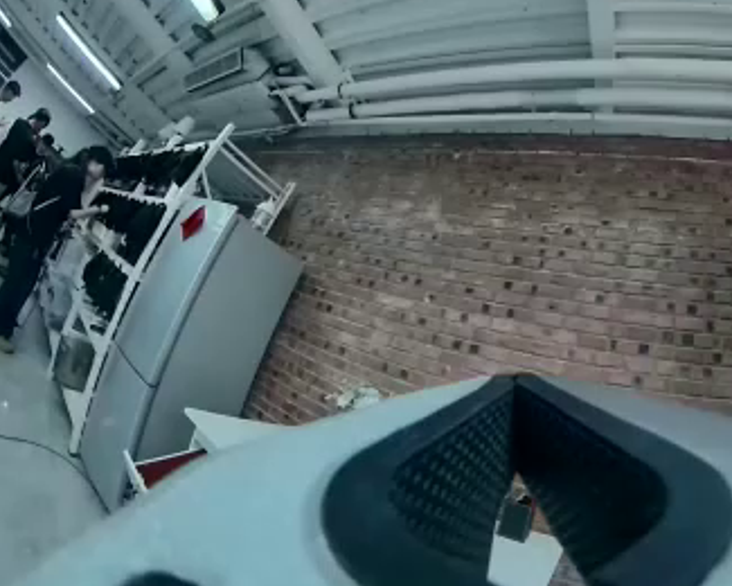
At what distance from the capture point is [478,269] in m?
1.504

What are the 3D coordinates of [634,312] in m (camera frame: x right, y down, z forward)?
(0.989, 0.126, 1.040)

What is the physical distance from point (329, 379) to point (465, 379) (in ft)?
2.257

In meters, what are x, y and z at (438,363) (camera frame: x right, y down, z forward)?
(0.292, 0.309, 1.469)

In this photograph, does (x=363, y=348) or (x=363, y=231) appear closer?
(x=363, y=348)

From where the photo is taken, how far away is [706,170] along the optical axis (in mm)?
951

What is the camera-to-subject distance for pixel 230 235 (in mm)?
1667

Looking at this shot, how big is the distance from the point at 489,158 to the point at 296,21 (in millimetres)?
1661

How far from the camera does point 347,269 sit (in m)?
1.968

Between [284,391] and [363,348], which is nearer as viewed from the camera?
[363,348]

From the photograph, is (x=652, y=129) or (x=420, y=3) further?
(x=420, y=3)

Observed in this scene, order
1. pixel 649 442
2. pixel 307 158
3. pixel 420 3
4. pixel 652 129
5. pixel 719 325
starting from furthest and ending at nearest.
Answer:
pixel 307 158
pixel 420 3
pixel 652 129
pixel 719 325
pixel 649 442

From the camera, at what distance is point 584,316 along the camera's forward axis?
45.58 inches

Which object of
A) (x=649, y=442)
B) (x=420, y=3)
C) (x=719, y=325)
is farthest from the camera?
(x=420, y=3)

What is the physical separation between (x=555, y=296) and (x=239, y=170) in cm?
201.8

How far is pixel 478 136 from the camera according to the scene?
1808 mm

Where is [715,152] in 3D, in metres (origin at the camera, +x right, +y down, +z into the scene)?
(1.609, -0.613, 0.932)

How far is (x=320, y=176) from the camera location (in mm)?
2480

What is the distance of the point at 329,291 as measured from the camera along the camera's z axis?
1.980 m

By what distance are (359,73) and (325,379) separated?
2088 millimetres

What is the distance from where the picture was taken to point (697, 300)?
89.0cm

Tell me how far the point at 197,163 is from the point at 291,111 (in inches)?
36.96

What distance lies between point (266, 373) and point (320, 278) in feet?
1.964
